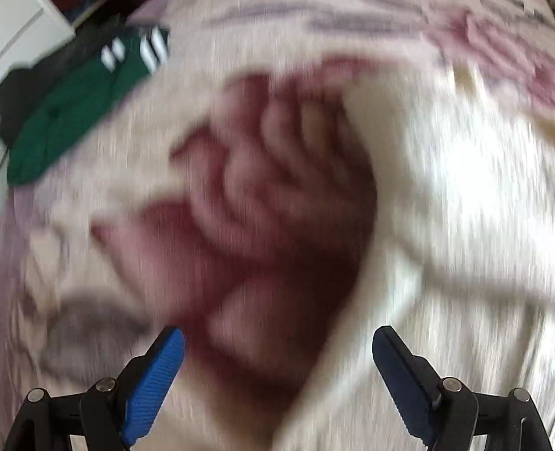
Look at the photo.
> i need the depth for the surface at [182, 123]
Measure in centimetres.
roughly 27.7 cm
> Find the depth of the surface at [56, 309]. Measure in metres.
roughly 0.232 m
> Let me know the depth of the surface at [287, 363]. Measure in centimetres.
roughly 17.2 cm
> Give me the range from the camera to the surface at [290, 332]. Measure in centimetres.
roughly 18.1 cm
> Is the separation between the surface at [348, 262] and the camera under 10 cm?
no
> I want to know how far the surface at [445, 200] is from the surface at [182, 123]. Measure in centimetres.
roughly 26.4 cm
